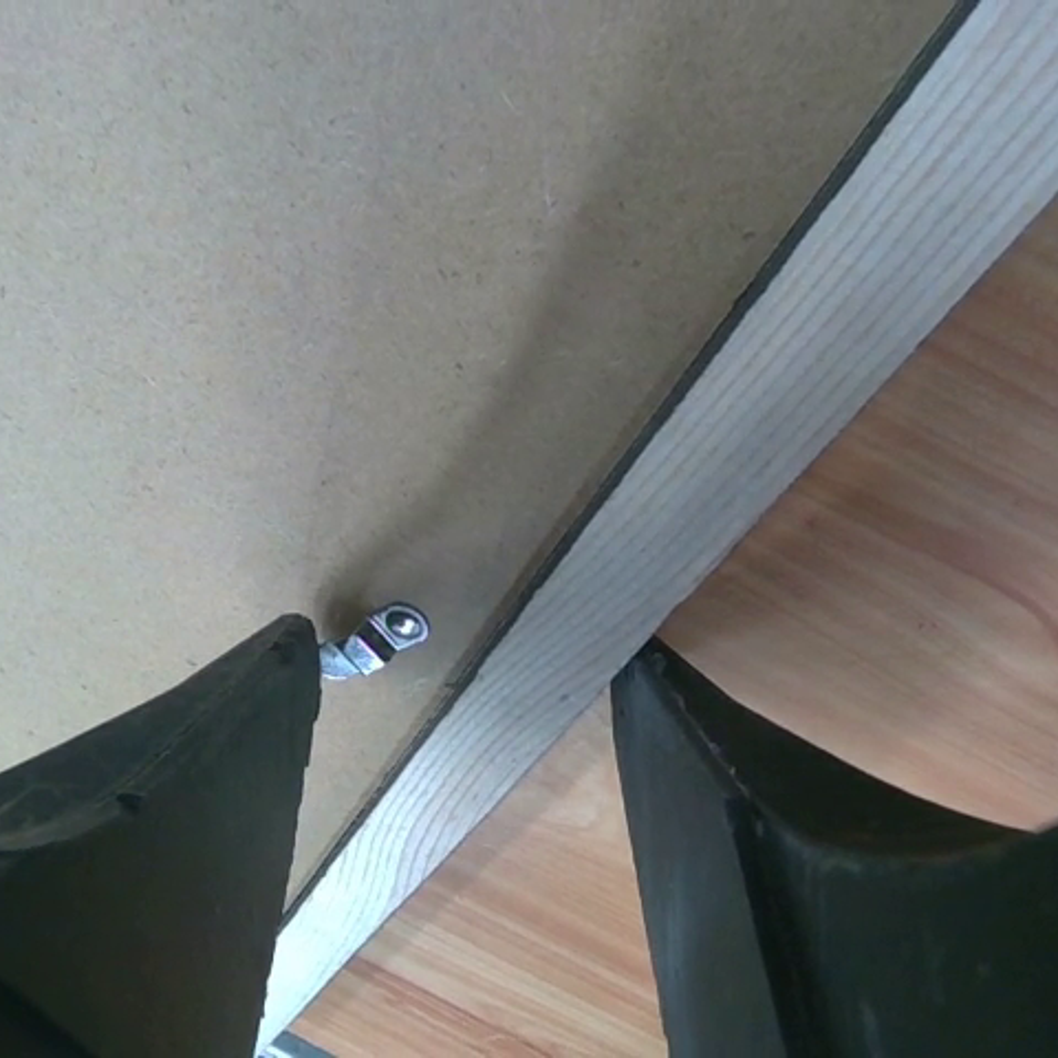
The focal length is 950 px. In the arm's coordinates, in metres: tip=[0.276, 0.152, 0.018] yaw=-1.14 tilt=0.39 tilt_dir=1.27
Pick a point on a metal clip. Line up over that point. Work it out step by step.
Metal clip: at (395, 629)
Where the gripper would land: (471, 632)
Gap right in the picture ≈ -0.014 m
Gap up in the picture ≈ -0.004 m
Picture right, in the arm's axes = (cos(yaw), sin(yaw)) = (cos(-1.14), sin(-1.14)) = (0.418, -0.909)
Picture up, in the arm's axes = (-sin(yaw), cos(yaw)) = (0.909, 0.418)
Move = gap right × picture right + gap up × picture up = -0.014 × (0.418, -0.909) + (-0.004) × (0.909, 0.418) = (-0.009, 0.011) m
Goal = tip + move = (0.276, 0.152) + (-0.009, 0.011) = (0.267, 0.163) m
Length of the move = √((-0.009)² + 0.011²) = 0.014 m
Lined up before the move (within 0.02 m)? 0.014 < 0.02, so yes
